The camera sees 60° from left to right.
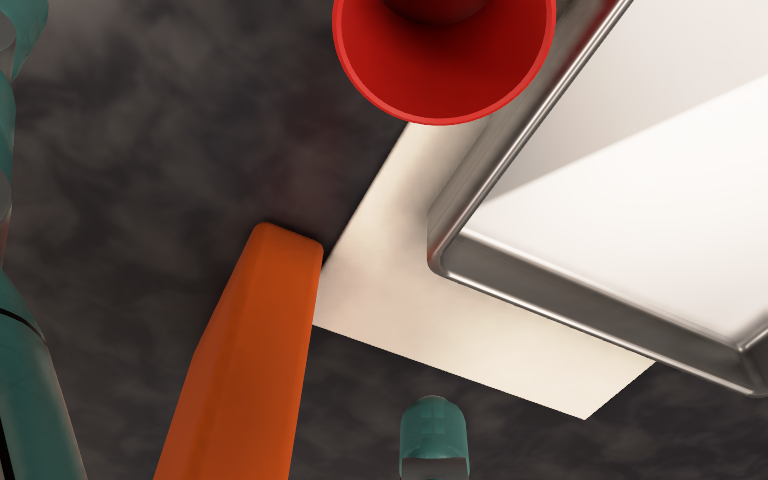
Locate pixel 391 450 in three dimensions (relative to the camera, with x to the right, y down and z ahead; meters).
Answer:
(0.007, 0.196, 0.620)

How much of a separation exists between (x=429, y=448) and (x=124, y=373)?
0.456 metres

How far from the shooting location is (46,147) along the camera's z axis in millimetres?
413

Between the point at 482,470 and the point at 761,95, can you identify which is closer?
the point at 761,95

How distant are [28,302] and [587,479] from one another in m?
0.519

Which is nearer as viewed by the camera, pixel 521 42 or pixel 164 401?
pixel 521 42

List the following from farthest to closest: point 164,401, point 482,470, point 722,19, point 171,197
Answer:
point 482,470 > point 164,401 > point 171,197 > point 722,19

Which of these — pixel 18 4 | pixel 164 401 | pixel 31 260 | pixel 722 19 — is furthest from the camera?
pixel 164 401

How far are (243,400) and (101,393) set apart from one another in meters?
0.301

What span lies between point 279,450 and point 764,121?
32.0 cm

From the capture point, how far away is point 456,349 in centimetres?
51.6

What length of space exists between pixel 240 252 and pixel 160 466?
0.486ft

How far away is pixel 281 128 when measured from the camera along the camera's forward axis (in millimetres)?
399

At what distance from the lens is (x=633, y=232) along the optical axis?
43.1 cm

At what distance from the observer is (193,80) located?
1.247 feet

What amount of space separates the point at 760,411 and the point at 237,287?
453 millimetres

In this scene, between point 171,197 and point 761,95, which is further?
point 171,197

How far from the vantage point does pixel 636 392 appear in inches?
21.70

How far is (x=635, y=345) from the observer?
44.1cm

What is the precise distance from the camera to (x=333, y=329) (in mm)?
506

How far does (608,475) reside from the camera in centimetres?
63.5

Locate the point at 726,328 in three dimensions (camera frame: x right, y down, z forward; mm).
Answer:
(250, 65, 486)

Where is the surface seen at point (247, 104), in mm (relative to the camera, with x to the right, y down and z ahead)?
(-80, -79, 389)
